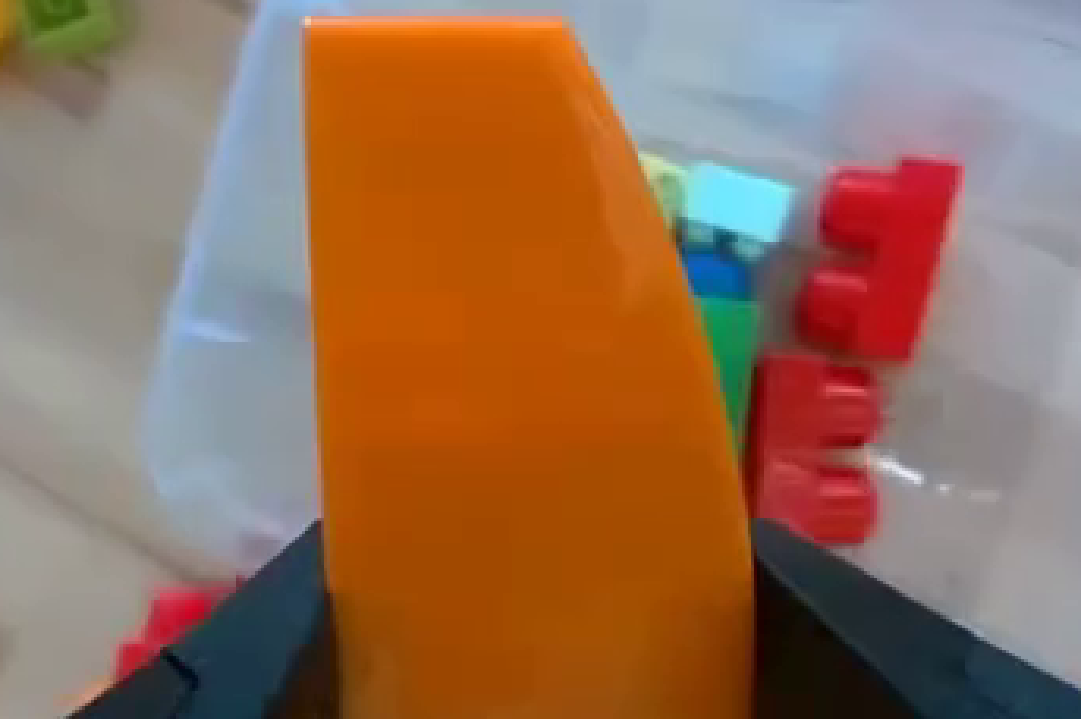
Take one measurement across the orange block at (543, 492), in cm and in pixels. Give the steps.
Actual size ≈ 3.5 cm
Opposite edges: (324, 503), (738, 483)
Apparent size = √((738 − 324)² + (503 − 483)²) = 414 px
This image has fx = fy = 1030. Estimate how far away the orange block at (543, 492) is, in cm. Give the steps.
Distance from the camera = focal length × actual size ÷ apparent size = 1030 × 3.5 ÷ 414 = 8.7 cm
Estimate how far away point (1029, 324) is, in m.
0.34
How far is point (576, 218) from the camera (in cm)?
8.3
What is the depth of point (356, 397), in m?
0.09
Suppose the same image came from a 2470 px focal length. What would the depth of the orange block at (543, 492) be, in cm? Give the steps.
Distance from the camera = focal length × actual size ÷ apparent size = 2470 × 3.5 ÷ 414 = 20.9 cm
